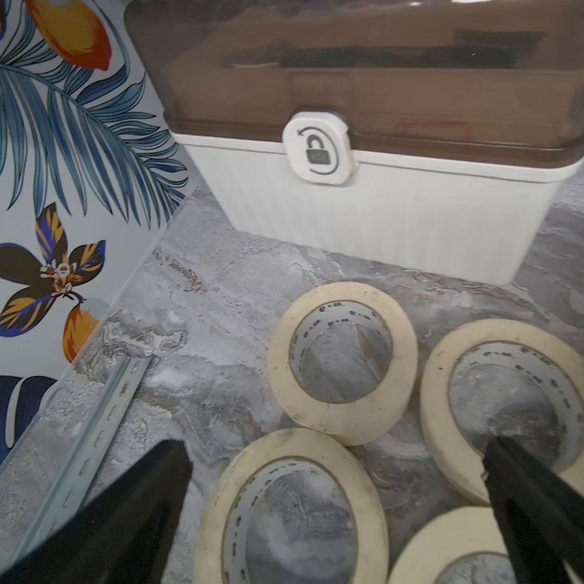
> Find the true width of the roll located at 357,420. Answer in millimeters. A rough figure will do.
115 mm
